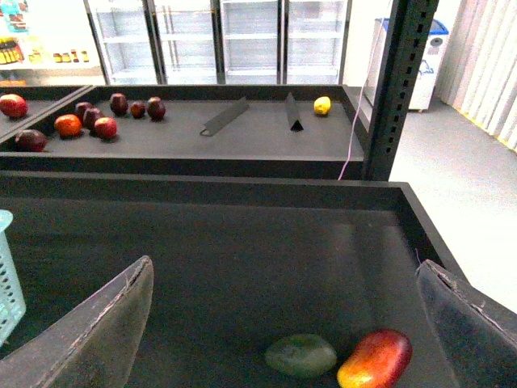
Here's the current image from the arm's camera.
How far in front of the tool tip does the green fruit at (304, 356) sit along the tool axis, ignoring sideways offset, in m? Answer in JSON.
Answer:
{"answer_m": 0.207}
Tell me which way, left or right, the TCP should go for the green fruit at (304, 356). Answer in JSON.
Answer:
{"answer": "right"}
